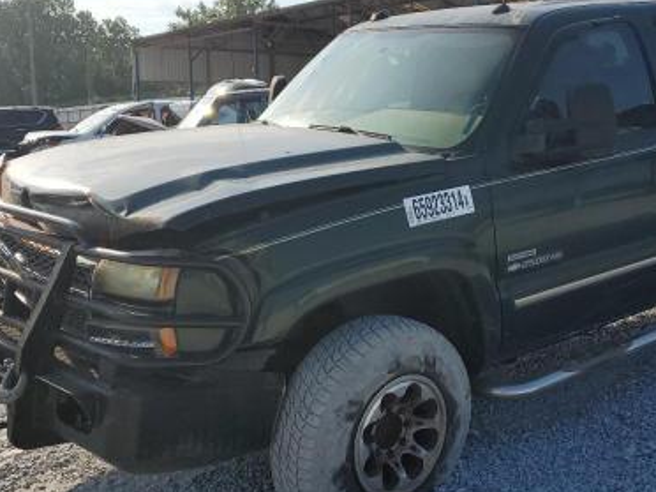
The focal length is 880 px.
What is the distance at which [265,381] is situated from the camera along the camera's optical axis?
303 cm

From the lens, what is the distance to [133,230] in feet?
9.49

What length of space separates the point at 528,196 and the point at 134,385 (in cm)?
167

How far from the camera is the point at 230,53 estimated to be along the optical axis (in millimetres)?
37081

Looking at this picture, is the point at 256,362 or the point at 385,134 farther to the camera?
the point at 385,134

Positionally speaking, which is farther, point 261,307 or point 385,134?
point 385,134

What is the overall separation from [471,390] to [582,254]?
758mm

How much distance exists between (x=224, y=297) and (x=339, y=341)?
1.58 ft

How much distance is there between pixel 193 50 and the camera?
35796 millimetres

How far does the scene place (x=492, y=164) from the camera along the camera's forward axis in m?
3.41

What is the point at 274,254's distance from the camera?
2.91 metres

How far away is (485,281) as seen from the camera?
11.2ft

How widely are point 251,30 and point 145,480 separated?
100 ft

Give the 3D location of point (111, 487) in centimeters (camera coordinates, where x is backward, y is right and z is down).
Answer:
(-376, -89, 100)

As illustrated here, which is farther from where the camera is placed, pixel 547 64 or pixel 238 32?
pixel 238 32

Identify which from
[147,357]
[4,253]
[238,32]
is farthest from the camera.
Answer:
[238,32]

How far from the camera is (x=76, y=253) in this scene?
3.00m

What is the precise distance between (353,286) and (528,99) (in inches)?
45.4

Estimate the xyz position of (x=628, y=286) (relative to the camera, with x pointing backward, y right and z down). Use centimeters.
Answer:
(-393, 137, 19)

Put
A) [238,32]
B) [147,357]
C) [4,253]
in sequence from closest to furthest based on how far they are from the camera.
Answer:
[147,357] → [4,253] → [238,32]

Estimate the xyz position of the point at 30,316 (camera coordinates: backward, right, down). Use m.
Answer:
(-3.06, -0.98, 0.24)

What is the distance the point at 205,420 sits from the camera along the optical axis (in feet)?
9.69

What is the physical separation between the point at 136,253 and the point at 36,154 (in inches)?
53.4
